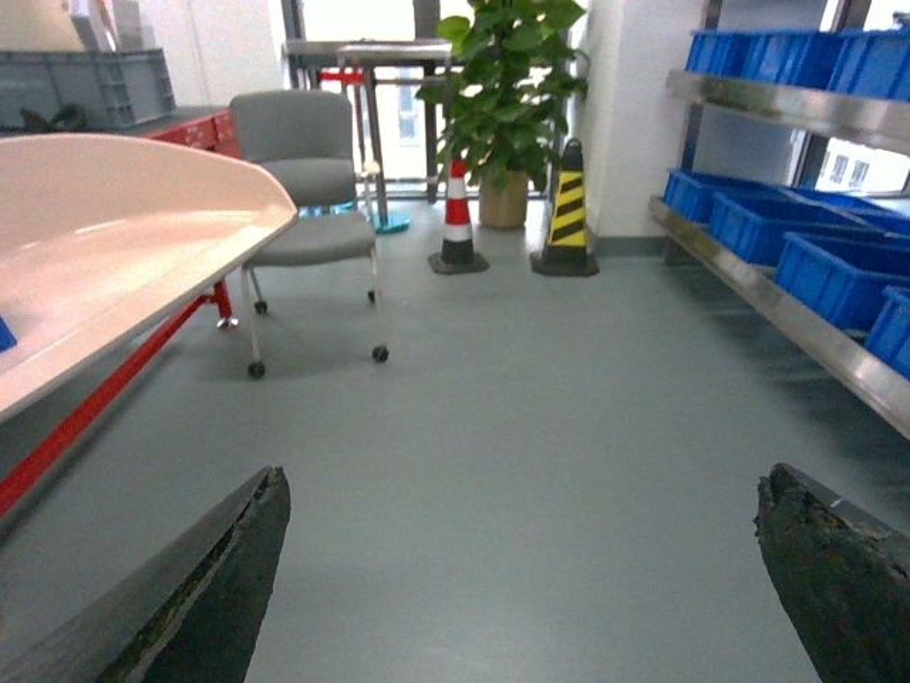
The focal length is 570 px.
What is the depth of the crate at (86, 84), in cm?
170.2
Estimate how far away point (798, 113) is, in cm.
167.1
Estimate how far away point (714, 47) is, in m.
2.156
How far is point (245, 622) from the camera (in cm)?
8.5
